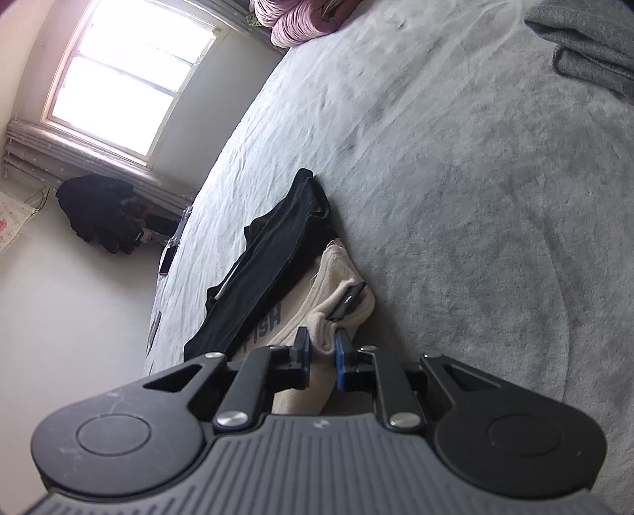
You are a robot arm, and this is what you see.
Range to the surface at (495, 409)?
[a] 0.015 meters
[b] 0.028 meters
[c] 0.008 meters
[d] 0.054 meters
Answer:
d
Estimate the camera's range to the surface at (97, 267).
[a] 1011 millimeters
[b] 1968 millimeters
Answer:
b
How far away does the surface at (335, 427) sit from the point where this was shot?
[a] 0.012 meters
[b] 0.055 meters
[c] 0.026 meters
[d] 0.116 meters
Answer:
b
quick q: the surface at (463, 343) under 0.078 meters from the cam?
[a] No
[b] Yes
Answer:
a
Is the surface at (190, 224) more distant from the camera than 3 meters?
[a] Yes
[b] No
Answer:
b
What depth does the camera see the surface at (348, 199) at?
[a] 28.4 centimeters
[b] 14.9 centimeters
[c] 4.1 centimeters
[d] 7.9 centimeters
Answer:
a
